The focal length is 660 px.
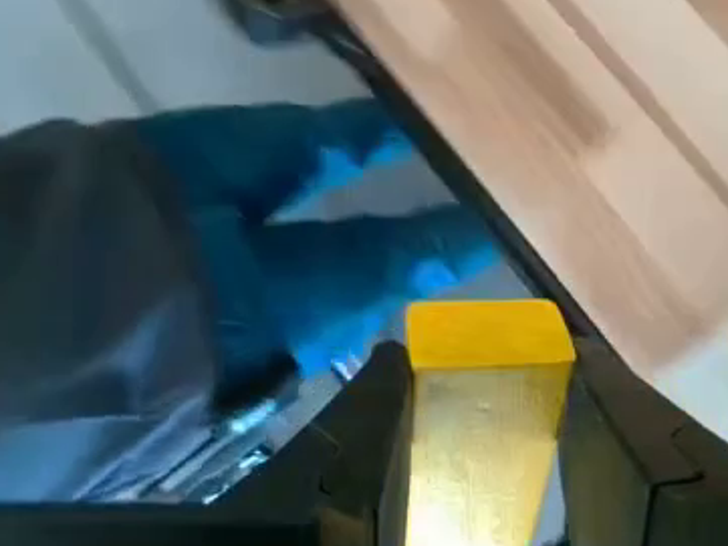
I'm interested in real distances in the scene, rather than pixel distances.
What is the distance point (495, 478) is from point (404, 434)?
0.029 m

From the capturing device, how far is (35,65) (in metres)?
1.524

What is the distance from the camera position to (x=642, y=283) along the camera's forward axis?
0.323m

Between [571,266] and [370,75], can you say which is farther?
[370,75]

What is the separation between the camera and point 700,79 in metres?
0.267

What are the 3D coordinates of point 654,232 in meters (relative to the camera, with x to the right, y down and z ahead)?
(0.141, -0.019, 0.308)

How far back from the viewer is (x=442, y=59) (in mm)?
355

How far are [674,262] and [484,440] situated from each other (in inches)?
9.69

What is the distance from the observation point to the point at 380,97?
1.301 ft

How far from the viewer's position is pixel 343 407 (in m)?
0.080

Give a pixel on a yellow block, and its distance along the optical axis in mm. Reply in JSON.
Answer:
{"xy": [487, 450], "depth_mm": 102}

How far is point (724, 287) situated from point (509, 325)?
243 mm

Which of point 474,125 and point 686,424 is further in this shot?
point 474,125

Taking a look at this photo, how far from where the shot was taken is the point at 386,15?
1.212ft

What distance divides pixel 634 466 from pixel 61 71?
5.656ft

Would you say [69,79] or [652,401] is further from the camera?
[69,79]

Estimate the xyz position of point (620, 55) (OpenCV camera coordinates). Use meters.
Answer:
(0.116, -0.099, 0.287)

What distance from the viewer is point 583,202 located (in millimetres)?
328
